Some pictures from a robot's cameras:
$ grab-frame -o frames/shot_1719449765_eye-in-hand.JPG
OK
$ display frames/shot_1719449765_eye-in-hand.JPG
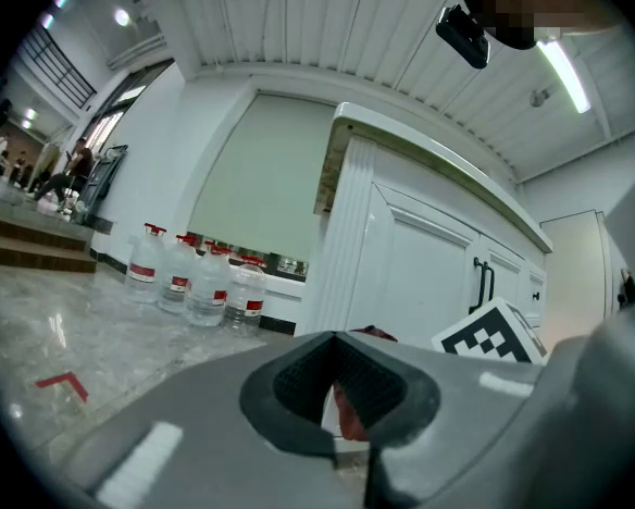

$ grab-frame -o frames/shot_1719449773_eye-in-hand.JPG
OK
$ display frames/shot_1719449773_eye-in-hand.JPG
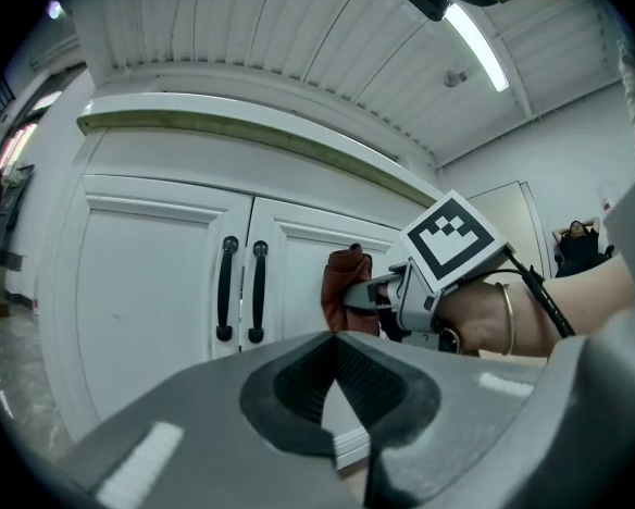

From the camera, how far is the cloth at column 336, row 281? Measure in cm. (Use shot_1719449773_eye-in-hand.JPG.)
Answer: 20.6
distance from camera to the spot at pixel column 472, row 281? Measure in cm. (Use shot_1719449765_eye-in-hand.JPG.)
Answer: 25.7
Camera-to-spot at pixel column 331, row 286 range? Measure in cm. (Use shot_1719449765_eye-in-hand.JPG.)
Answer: 22.3
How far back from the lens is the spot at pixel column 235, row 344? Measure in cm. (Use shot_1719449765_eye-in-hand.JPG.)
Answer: 83.0
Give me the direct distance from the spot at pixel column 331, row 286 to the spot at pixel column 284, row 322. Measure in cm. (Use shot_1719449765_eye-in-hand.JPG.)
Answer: 103.7
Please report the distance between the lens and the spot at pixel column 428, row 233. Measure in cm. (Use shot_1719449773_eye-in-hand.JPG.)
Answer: 11.8
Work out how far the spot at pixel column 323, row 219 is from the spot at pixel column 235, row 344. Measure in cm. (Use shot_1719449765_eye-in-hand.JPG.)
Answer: 84.0
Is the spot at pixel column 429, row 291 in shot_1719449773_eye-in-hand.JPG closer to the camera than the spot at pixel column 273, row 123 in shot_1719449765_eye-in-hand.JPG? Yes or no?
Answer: yes
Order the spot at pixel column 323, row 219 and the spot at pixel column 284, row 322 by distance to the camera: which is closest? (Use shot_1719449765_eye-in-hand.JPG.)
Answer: spot at pixel column 323, row 219
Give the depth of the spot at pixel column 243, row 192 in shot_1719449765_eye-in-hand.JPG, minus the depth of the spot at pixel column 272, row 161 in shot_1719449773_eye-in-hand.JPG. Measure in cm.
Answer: 126.2
